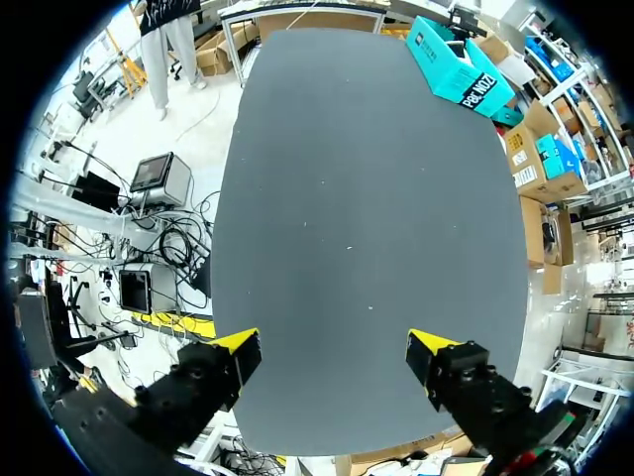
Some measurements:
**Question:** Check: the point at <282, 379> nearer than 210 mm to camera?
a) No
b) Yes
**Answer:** a)

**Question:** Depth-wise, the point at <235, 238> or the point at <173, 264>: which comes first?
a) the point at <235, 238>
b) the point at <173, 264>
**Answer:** a)

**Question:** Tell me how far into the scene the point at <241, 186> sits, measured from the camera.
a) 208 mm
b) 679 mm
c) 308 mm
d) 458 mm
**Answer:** c)

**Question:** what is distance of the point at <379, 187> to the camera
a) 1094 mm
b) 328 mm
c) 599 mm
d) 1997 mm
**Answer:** b)

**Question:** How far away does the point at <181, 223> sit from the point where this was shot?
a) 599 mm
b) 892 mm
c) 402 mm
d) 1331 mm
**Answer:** b)

